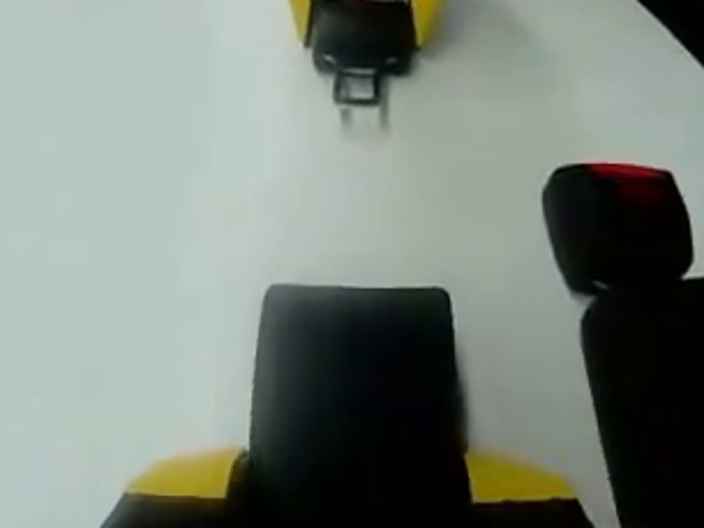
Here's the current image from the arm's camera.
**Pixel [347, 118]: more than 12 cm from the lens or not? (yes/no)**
Yes.

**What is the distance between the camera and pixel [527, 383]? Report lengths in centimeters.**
I'd estimate 14.1 cm.

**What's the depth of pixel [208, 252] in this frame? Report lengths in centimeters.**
Somewhere near 16.8 cm.

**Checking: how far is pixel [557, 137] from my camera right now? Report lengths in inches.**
I'd say 8.2 in.

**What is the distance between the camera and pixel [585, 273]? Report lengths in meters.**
The depth is 0.148 m.

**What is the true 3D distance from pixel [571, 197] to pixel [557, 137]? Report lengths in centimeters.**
That's roughly 6.6 cm.

